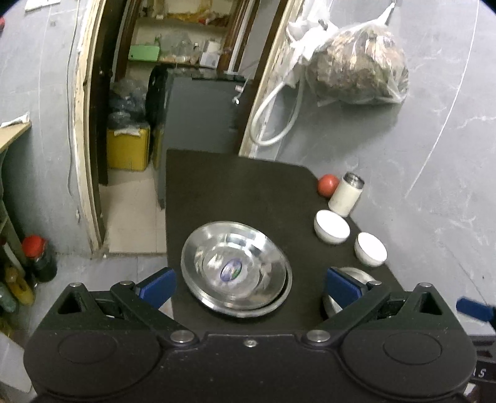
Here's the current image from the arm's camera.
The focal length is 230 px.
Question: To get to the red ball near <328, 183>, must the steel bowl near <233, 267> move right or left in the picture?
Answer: Right

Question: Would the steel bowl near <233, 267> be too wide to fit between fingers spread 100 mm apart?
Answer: Yes

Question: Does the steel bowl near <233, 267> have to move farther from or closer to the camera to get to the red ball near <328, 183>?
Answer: Farther

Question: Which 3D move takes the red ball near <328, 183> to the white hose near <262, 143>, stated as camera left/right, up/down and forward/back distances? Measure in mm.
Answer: 173 mm left, then 186 mm up, then 237 mm forward

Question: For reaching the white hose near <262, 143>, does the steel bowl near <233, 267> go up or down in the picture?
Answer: Up

